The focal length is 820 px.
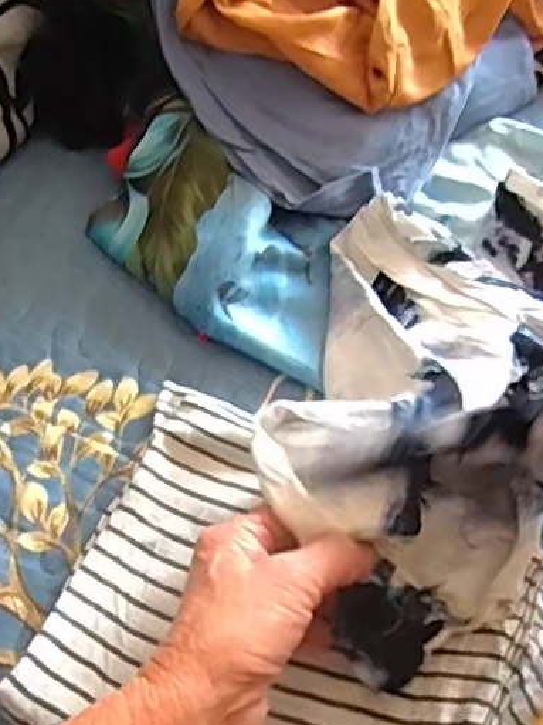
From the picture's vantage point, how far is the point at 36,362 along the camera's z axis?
0.531 metres

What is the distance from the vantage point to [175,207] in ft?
1.802

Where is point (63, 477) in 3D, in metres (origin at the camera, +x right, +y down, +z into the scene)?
(-0.123, 0.067, 0.493)

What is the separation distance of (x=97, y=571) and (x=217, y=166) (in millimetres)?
273

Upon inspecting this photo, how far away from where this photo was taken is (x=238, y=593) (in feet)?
1.132

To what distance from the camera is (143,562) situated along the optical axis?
45.2 cm

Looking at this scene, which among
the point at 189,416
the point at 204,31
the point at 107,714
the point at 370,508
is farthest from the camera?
the point at 204,31

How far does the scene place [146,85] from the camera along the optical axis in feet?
1.873

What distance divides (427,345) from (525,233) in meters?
0.105

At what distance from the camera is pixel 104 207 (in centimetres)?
58.2

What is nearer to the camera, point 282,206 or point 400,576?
point 400,576

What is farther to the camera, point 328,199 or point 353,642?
point 328,199

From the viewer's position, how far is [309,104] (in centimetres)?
55.9

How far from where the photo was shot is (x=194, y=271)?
0.529 m

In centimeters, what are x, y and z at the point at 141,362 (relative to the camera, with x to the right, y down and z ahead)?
(-8.4, 0.0, 53.3)

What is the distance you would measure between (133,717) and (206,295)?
0.270 m

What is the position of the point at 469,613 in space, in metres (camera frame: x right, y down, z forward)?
(0.098, 0.124, 0.413)

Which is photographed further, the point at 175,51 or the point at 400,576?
the point at 175,51

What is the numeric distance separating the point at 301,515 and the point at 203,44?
0.335 metres

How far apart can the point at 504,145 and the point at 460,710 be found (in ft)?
1.279

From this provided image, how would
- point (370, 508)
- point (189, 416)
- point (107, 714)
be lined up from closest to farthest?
1. point (107, 714)
2. point (370, 508)
3. point (189, 416)

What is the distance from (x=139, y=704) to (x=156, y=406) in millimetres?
214

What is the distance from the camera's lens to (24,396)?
1.709 ft
